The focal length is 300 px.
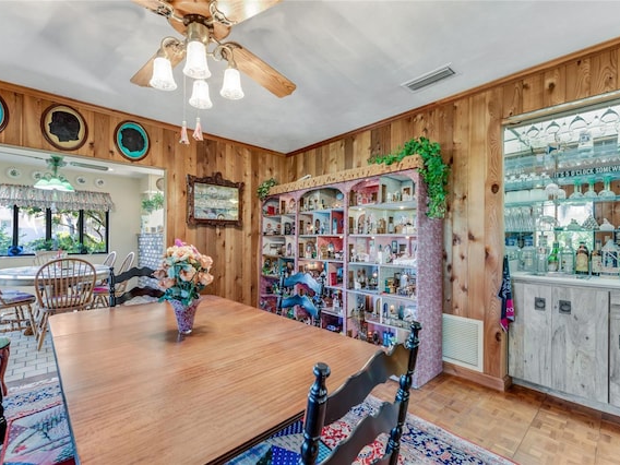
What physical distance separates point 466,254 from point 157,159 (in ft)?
11.2

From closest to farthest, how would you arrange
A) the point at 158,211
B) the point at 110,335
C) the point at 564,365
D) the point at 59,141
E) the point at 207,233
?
the point at 110,335 → the point at 564,365 → the point at 59,141 → the point at 207,233 → the point at 158,211

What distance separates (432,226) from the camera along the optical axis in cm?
283

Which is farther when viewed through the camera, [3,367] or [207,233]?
[207,233]

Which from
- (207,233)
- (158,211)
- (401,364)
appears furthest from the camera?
(158,211)

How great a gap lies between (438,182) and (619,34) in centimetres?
143

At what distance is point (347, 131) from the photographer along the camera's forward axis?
379 cm

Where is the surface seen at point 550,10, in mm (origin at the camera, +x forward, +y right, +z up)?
(1817, 1417, 1310)

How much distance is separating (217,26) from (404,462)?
262 cm

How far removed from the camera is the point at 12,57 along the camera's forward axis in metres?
2.20

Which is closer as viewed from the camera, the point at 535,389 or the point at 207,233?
the point at 535,389

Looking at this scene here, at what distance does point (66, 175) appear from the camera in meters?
6.18

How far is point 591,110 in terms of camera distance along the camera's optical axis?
7.73 ft

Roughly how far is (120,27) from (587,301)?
3735 mm

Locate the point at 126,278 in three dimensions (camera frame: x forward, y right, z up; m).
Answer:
(2.49, -1.53, -0.39)

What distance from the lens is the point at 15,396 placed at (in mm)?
2320

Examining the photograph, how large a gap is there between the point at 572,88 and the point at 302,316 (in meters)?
3.35

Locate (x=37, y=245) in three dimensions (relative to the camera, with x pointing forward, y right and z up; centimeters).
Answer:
(603, -551, -25)

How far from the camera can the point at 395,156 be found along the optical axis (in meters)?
2.84

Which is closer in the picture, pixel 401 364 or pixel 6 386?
pixel 401 364

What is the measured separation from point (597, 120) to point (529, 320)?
5.49 ft

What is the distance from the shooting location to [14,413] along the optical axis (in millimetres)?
2104

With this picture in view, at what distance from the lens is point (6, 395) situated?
2262 mm
